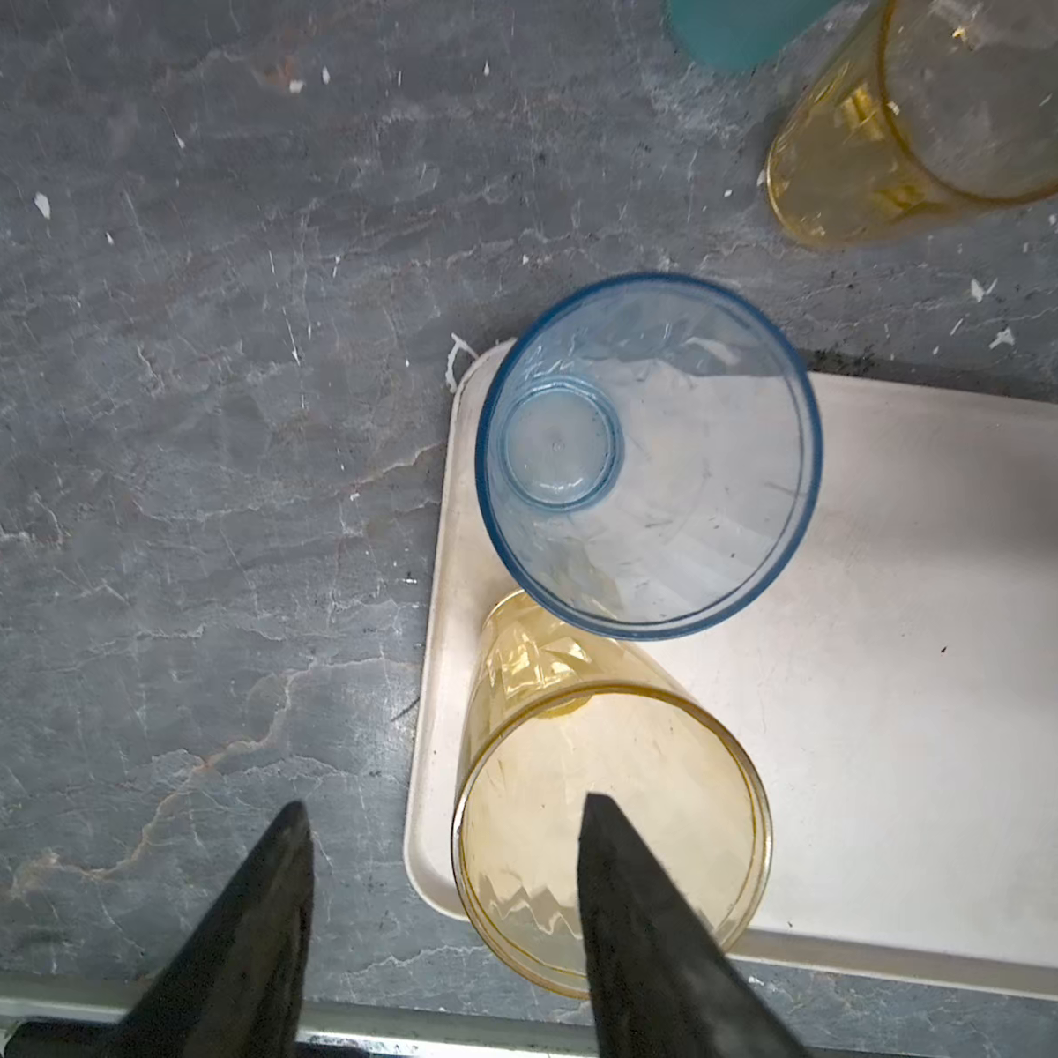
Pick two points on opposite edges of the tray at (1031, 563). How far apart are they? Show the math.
True span ~ 27.8 cm
Opposite edges: (916, 980), (993, 397)
Apparent span = sqrt((993 - 916)**2 + (980 - 397)**2) = 588 px
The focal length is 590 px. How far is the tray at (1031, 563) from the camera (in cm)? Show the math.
Depth = focal length * true span / apparent span = 590 * 27.8 / 588 = 27.9 cm
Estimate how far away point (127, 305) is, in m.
0.282
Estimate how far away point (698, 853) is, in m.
0.176
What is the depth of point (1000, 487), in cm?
27.9
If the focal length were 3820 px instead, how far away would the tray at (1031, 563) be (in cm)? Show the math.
Depth = focal length * true span / apparent span = 3820 * 27.8 / 588 = 180.6 cm
